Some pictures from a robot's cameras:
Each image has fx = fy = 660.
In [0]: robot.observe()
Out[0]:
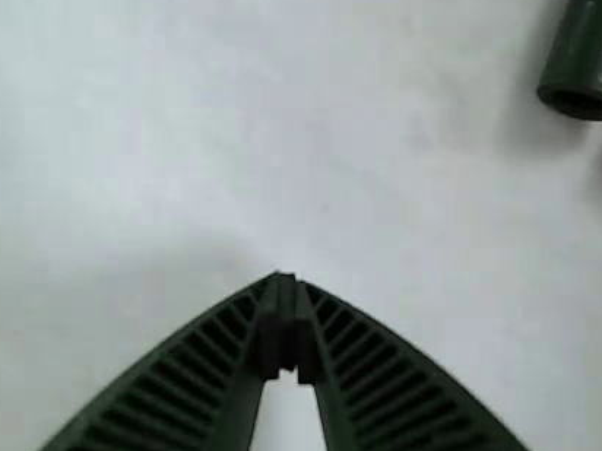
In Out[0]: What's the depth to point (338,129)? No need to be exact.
That's 15 centimetres.
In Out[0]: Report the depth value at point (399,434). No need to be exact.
It's 9 centimetres away.
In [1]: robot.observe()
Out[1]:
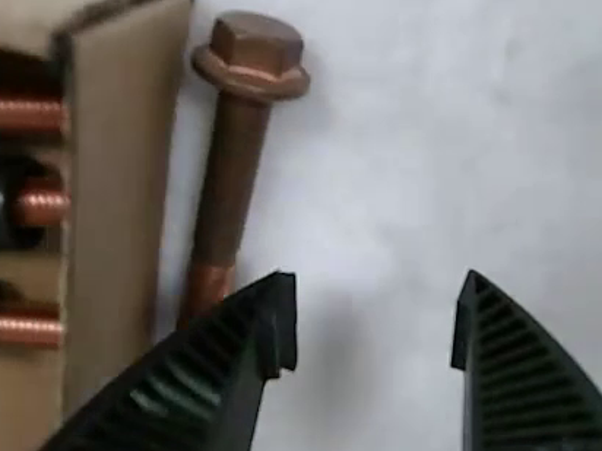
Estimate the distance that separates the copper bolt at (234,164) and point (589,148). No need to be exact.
Somewhere around 7 centimetres.
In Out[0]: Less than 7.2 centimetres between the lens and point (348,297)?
no
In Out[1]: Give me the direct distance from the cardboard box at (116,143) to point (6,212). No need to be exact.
That's roughly 4 centimetres.
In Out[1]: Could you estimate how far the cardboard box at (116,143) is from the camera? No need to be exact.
It's roughly 11 centimetres from the lens.
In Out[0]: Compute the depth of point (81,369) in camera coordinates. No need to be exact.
Depth: 14 centimetres.
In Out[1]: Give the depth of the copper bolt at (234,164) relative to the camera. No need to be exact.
Maybe 13 centimetres.
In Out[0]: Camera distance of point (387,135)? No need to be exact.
About 15 centimetres.
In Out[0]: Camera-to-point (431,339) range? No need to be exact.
It's about 14 centimetres away.
